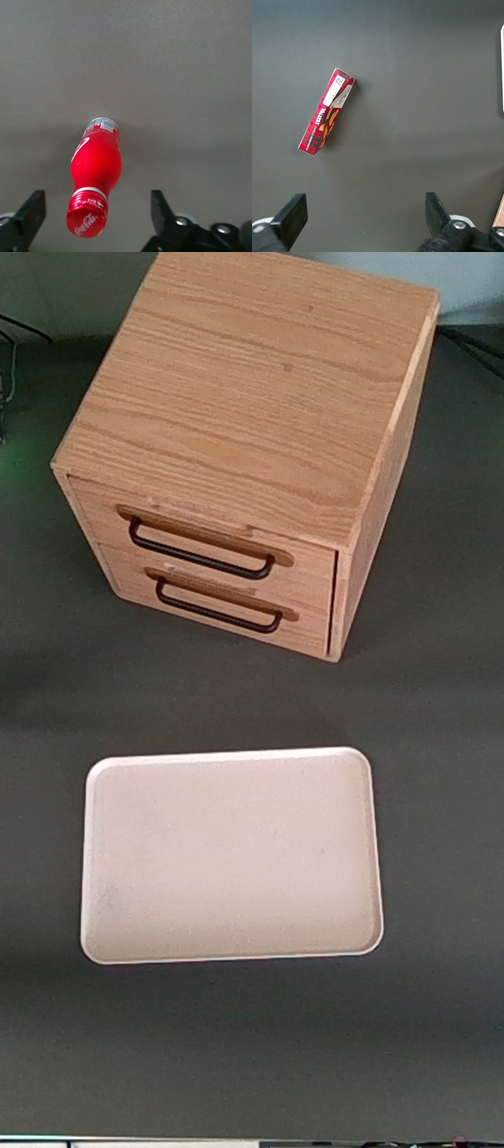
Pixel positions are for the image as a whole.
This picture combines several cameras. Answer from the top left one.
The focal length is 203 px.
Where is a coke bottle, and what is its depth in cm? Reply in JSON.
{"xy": [94, 174], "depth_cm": 15.6}
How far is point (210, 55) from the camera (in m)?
0.268
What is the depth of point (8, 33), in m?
0.259
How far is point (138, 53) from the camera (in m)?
0.267
